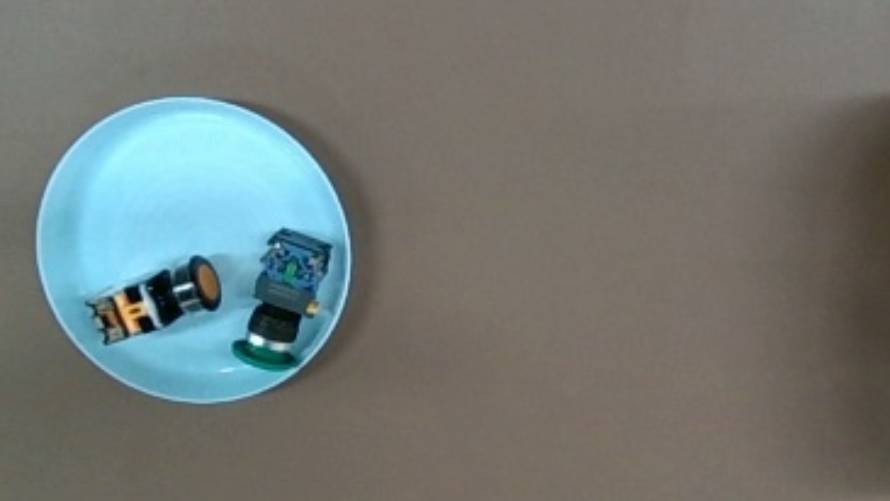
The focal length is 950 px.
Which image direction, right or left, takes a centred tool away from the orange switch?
Right.
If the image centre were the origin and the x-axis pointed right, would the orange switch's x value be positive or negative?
Negative.
